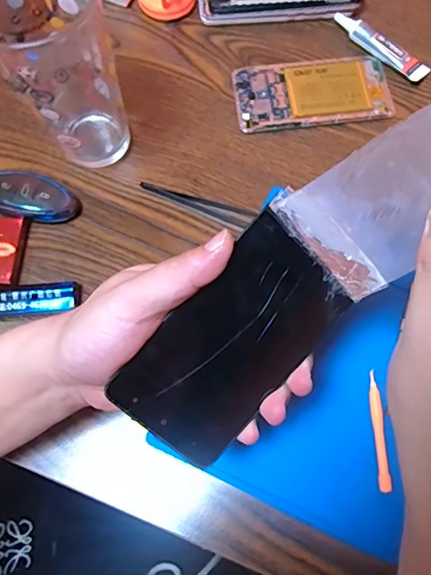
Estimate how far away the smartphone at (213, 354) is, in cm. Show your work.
Edge pixels: (309, 251), (150, 432)
True size across the view ~ 13.3 cm
Size in pixels = sqrt((309 - 150)**2 + (432 - 251)**2) = 241 px
Focal length ~ 480 px
Depth = focal length * true size / size in pixels = 480 * 13.3 / 241 = 26.5 cm
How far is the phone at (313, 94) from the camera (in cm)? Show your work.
Edge pixels: (234, 100), (387, 84)
True size across the view ~ 14.3 cm
Size in pixels = sqrt((387 - 234)**2 + (100 - 84)**2) = 154 px
Depth = focal length * true size / size in pixels = 480 * 14.3 / 154 = 44.6 cm
